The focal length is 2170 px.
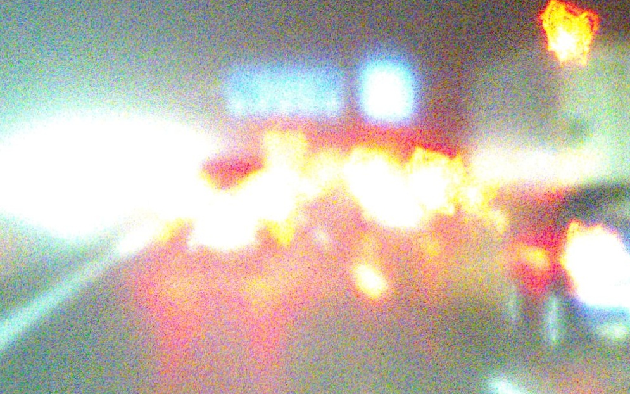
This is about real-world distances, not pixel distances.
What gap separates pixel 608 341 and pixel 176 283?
1411 cm

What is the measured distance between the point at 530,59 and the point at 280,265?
511 inches

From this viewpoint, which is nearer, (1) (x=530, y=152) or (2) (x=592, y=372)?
(2) (x=592, y=372)

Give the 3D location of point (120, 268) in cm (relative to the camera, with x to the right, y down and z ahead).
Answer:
(-266, 97, 2963)

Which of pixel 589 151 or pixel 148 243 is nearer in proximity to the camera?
pixel 148 243

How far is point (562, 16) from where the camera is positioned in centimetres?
4130

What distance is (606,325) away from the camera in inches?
628

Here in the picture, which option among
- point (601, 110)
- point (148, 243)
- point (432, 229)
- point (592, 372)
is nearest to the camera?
point (592, 372)

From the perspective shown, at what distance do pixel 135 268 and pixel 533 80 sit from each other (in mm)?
13613

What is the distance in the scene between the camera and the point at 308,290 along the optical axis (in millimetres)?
29517

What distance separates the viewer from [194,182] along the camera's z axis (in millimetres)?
29512

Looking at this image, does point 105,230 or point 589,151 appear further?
point 589,151

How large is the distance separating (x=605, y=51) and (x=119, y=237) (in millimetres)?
14548

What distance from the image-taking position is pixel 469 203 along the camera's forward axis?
4918 cm

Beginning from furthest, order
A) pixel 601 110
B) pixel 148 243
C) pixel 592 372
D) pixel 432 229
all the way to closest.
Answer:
pixel 432 229
pixel 601 110
pixel 148 243
pixel 592 372

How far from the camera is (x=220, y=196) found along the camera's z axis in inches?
1163

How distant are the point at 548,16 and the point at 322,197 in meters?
12.9

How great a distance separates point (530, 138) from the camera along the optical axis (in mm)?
41162

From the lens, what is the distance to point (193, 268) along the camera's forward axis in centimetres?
2947

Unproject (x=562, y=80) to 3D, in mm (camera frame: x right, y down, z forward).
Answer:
(4668, -2189, 41040)

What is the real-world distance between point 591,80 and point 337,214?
502 inches

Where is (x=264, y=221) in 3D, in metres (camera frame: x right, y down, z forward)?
(-0.68, 0.33, 29.48)

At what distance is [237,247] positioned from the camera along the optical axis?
29.3m
